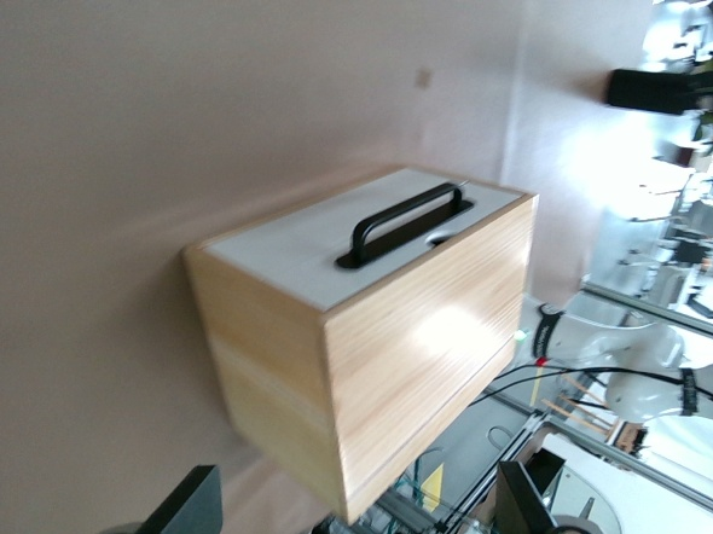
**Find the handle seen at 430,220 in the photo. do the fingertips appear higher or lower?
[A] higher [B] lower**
[B]

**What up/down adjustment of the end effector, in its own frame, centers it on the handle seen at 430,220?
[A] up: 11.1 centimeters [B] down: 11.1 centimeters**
[A]

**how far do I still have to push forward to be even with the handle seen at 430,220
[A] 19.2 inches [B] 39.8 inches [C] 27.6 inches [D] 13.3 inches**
[D]

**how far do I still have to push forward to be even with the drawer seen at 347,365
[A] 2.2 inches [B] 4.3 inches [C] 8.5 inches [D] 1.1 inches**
[C]

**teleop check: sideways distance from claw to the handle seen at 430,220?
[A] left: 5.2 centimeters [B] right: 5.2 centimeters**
[B]

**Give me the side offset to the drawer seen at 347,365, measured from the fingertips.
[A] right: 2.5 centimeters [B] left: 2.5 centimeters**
[B]

